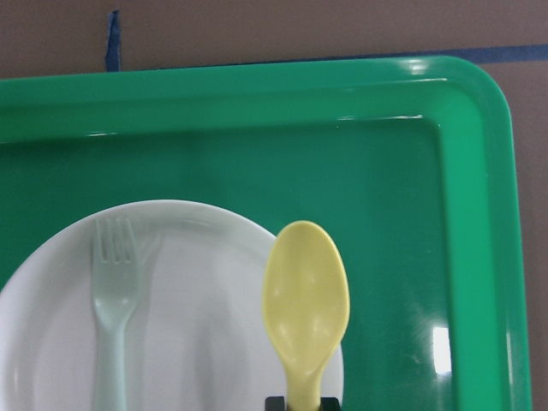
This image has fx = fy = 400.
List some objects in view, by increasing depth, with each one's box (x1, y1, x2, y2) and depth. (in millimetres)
1. light green fork: [92, 218, 142, 411]; 213 mm
2. white plate: [0, 200, 285, 411]; 219 mm
3. green tray: [0, 57, 531, 411]; 236 mm

